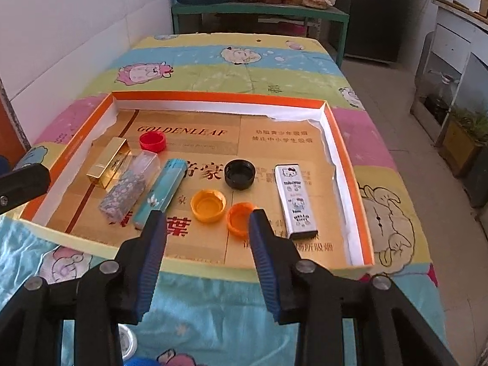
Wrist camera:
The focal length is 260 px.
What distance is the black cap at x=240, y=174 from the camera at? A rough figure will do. 25 centimetres
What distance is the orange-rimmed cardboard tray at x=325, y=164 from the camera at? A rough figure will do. 27 centimetres
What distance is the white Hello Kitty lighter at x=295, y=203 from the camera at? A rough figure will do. 22 centimetres
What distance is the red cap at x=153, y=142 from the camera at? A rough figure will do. 30 centimetres
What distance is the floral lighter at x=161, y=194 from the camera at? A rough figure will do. 23 centimetres
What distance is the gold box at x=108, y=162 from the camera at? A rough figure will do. 26 centimetres
